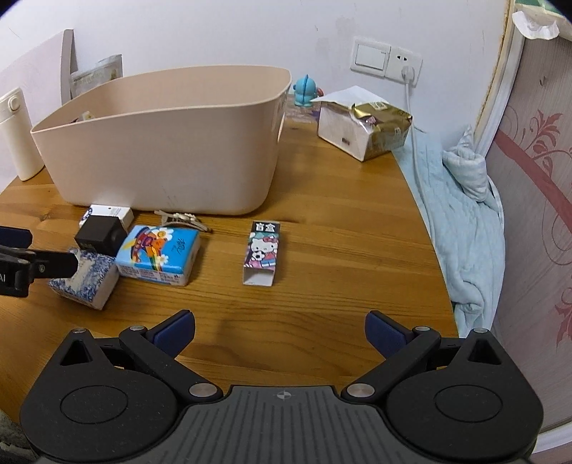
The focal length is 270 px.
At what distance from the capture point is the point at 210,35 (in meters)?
0.459

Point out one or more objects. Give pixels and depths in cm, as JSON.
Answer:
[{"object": "gold-wrapped package", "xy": [364, 127], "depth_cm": 32.8}, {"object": "light blue cloth", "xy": [461, 221], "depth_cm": 40.7}, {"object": "patterned pack", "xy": [83, 281], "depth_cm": 17.1}, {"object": "Hello Kitty box", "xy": [262, 253], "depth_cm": 20.1}]

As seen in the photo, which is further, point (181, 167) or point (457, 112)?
point (457, 112)

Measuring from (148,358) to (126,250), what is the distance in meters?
0.159

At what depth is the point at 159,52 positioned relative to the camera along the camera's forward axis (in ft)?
1.575

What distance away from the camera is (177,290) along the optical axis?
0.201 meters

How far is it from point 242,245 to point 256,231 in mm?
28

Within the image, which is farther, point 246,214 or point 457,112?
point 457,112

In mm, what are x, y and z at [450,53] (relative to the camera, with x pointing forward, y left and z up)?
(422, -405, 487)

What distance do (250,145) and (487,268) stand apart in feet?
1.402

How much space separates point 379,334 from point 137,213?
26.0 cm

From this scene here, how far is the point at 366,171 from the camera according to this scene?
34.4cm

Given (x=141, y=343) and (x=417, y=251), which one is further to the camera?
(x=417, y=251)

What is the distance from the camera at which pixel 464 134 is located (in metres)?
0.549

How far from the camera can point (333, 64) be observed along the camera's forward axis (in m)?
0.508

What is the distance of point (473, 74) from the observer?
0.445 metres

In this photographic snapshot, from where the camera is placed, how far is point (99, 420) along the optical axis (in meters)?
0.038

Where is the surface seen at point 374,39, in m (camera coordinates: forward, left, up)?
(0.445, -0.206, 0.488)
